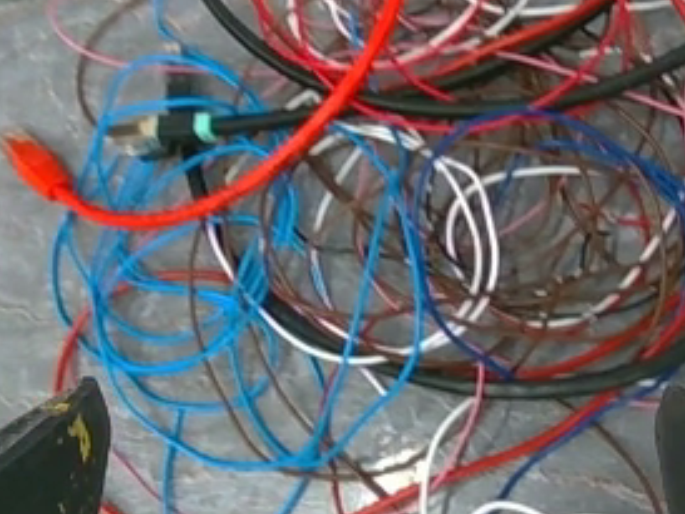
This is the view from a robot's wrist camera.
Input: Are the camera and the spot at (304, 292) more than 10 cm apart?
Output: yes
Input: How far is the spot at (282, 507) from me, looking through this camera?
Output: 32.3 cm
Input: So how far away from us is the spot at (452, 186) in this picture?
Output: 31.6 cm
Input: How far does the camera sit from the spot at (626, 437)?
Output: 29.1 cm
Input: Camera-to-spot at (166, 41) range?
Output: 39.9 cm
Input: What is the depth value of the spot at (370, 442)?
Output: 31.8 cm
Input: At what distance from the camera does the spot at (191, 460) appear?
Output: 34.0 cm
